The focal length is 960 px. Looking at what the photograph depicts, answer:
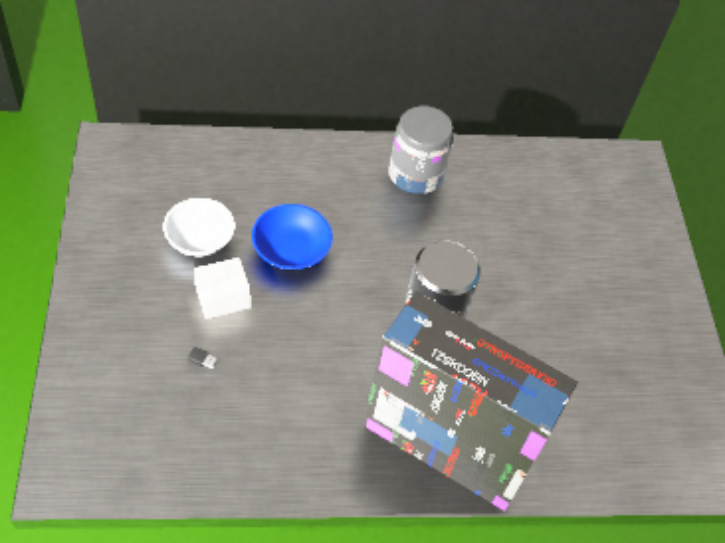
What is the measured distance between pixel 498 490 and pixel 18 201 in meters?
1.39

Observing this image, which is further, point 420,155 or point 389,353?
point 420,155

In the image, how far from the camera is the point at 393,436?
1053mm

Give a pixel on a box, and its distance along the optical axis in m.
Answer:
[464, 399], 0.912 m

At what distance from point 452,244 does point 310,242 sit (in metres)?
0.20

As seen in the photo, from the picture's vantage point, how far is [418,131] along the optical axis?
1.20 metres

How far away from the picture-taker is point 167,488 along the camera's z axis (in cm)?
101.2

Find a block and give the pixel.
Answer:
(222, 288)

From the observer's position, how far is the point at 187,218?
47.31 inches

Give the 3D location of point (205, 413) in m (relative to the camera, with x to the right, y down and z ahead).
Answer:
(-0.174, 0.156, 1.064)

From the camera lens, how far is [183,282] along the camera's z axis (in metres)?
1.16

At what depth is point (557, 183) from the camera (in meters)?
1.30

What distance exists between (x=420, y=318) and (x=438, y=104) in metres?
0.63

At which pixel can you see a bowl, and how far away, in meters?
[292, 236], 1.206 meters

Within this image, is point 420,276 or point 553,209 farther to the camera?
point 553,209

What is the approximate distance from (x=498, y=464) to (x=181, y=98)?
77.9 centimetres

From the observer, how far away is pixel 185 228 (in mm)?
1198

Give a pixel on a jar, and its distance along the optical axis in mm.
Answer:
(420, 149), 1196 mm

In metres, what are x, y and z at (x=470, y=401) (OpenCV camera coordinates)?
(0.102, 0.122, 0.909)

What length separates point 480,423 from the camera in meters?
0.93

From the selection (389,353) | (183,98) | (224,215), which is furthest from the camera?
(183,98)
